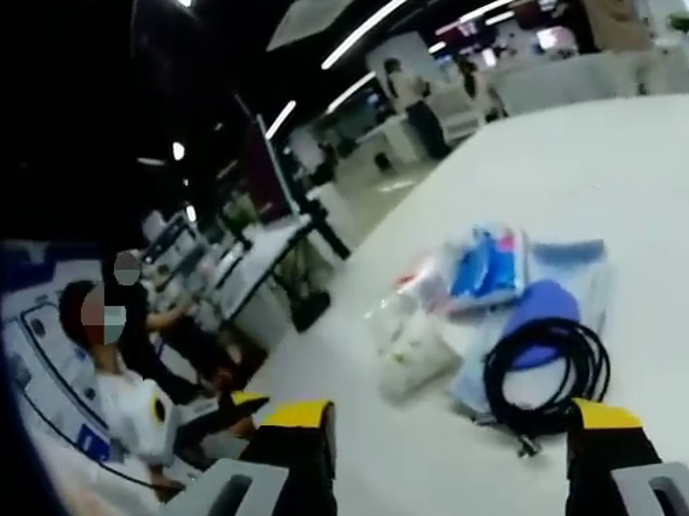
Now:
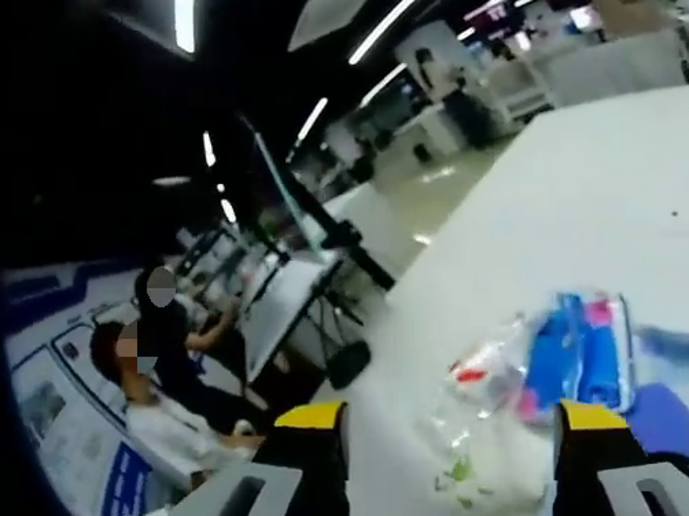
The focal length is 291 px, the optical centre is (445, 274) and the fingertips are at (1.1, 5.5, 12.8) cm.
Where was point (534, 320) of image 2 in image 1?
[456, 247]
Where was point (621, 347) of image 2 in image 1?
[518, 259]
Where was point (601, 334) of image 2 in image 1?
[504, 253]
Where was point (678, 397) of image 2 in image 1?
[563, 287]
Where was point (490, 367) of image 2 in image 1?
[421, 273]
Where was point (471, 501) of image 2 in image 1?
[403, 356]
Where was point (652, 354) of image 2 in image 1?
[542, 264]
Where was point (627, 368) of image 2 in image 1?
[523, 272]
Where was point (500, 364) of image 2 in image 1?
[429, 271]
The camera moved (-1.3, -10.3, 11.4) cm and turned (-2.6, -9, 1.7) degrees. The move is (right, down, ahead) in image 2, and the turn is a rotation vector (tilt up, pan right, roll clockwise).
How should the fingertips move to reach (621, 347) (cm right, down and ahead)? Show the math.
Same point in image 1: (518, 259)
Lens distortion: too large to triangulate
Estimated depth: about 22.1 cm
Right of the camera: about 15.8 cm
Down from the camera: about 6.6 cm
From the fingertips = (right, down, depth) - fingertips = (15.8, 6.6, 22.1) - (1.1, 5.5, 12.8) = (14.7, 1.1, 9.3) cm
If I closed now, would that point be between the fingertips? no
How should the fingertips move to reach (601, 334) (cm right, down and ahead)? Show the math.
Same point in image 1: (504, 253)
Lens distortion: too large to triangulate
Estimated depth: about 24.1 cm
Right of the camera: about 14.7 cm
Down from the camera: about 5.6 cm
From the fingertips = (right, down, depth) - fingertips = (14.7, 5.6, 24.1) - (1.1, 5.5, 12.8) = (13.6, 0.1, 11.3) cm
If I closed now, would that point be between the fingertips? no
